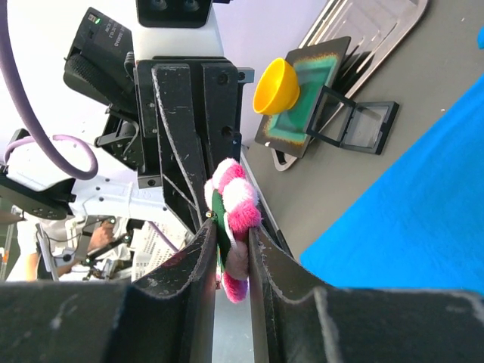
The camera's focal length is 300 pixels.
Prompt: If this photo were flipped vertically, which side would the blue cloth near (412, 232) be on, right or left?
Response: right

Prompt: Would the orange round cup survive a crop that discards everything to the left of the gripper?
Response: yes

